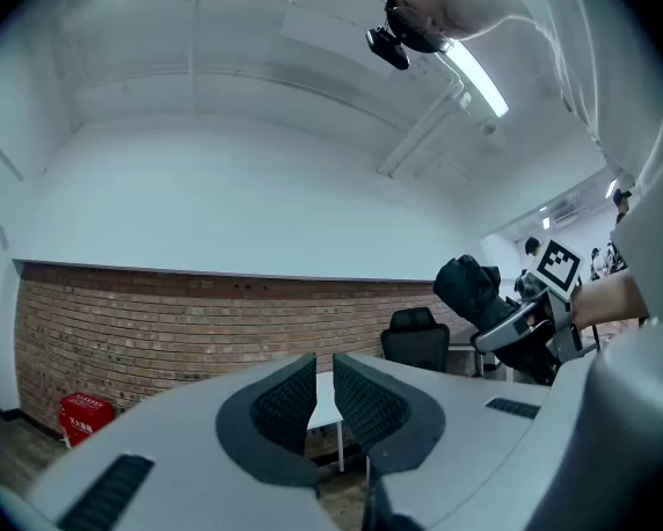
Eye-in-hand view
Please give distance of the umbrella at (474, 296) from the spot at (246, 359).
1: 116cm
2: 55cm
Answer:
1
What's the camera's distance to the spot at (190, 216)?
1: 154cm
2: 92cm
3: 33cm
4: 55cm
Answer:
2
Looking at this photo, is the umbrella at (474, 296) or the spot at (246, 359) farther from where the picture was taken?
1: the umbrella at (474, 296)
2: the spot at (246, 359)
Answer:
2
